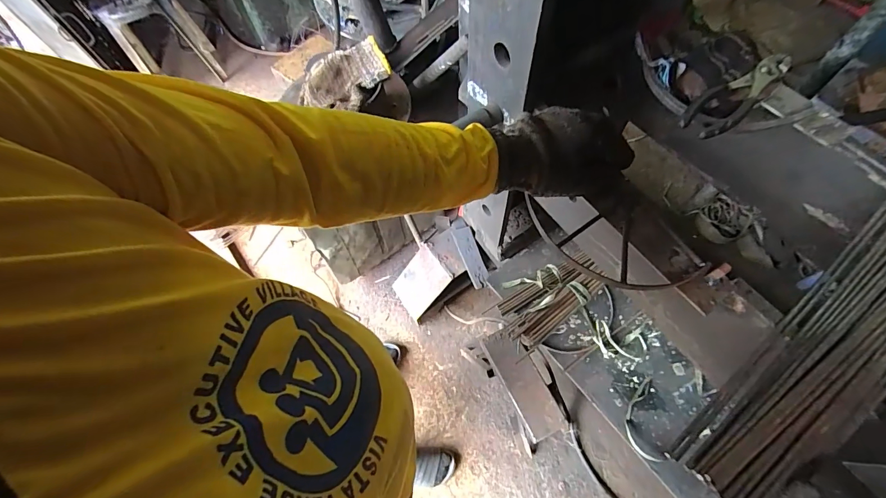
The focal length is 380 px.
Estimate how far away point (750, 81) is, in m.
0.478
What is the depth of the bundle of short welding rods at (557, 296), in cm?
97.8
